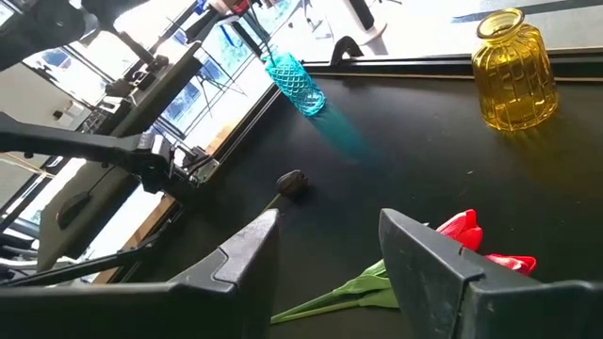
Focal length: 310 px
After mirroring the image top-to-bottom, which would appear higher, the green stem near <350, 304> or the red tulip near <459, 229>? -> the green stem
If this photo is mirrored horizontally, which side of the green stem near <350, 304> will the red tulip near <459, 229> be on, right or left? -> left
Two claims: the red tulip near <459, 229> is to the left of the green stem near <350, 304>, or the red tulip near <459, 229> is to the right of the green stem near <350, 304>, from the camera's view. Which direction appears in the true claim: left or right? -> right
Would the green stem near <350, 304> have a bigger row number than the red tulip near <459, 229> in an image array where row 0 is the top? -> yes
